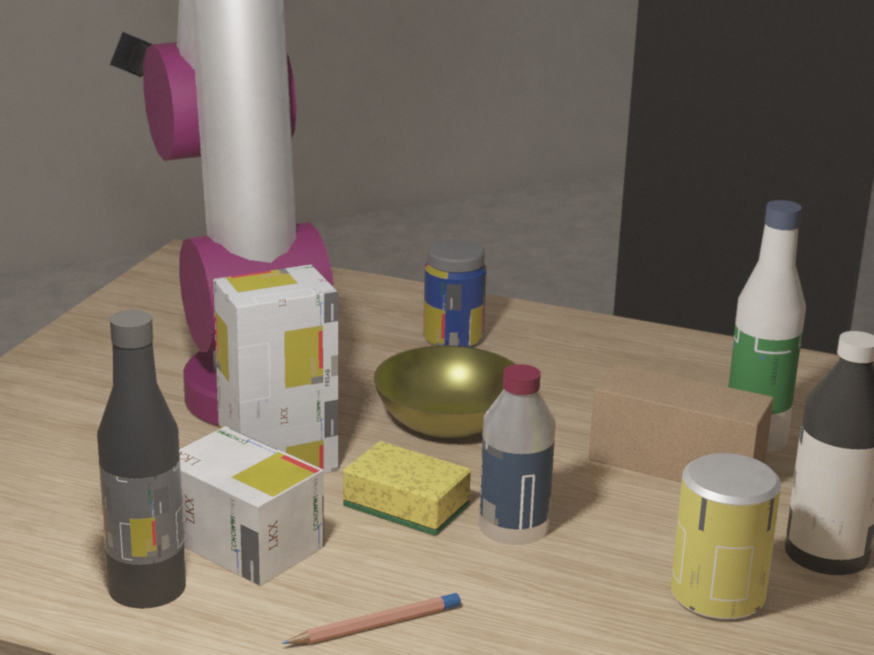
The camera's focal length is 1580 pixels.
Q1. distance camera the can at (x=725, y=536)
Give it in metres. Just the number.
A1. 1.18

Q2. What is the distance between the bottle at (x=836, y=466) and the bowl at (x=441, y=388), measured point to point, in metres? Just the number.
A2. 0.43

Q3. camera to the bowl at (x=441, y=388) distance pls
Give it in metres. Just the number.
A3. 1.53

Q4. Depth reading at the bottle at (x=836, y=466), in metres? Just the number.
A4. 1.24

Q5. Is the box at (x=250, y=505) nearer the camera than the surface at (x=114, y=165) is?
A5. Yep

